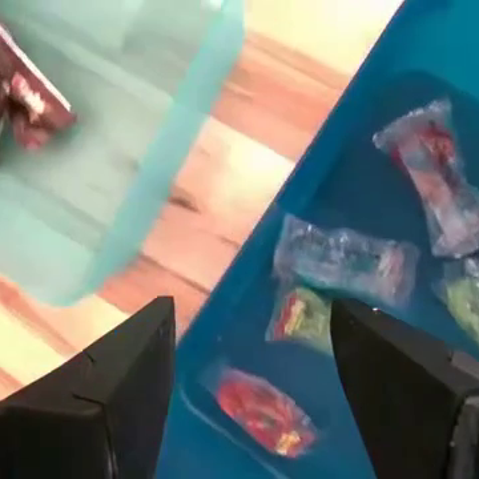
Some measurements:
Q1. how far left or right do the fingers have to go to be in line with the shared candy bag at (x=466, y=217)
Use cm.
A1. right 11.0 centimetres

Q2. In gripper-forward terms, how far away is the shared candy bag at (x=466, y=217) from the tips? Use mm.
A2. 104 millimetres

